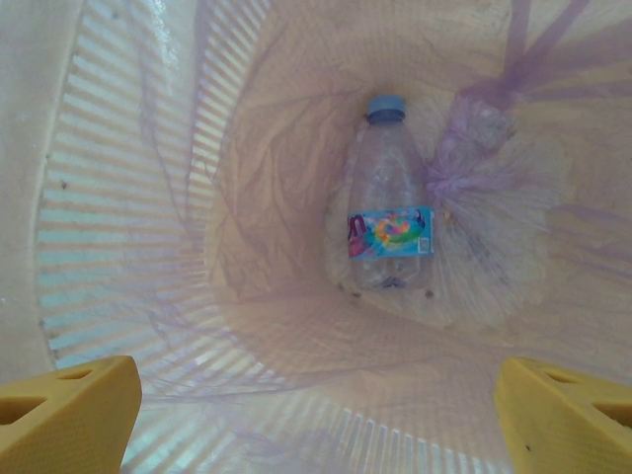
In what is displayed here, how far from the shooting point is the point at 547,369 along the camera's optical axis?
3.29 inches

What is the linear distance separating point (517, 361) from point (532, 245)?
0.289m

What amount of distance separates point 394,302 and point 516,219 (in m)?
0.130

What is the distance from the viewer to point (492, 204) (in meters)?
0.344

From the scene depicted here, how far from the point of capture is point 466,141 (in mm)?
347

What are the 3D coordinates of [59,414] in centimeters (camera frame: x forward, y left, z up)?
(6.7, 4.4, -3.1)

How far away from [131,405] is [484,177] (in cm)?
33.3

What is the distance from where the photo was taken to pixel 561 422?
2.76 inches

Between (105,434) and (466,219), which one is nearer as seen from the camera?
(105,434)

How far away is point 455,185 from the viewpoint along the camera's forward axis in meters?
0.351

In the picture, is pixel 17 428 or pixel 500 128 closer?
pixel 17 428

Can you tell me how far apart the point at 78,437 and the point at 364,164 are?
1.063 ft

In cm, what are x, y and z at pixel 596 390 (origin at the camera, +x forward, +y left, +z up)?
(7.3, -5.4, -3.0)

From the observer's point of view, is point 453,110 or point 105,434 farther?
point 453,110

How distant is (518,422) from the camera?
84 millimetres

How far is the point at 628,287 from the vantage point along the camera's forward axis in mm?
315

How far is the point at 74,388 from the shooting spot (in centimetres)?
7.4

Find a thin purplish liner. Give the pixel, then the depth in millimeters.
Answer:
(493, 138), 343 millimeters
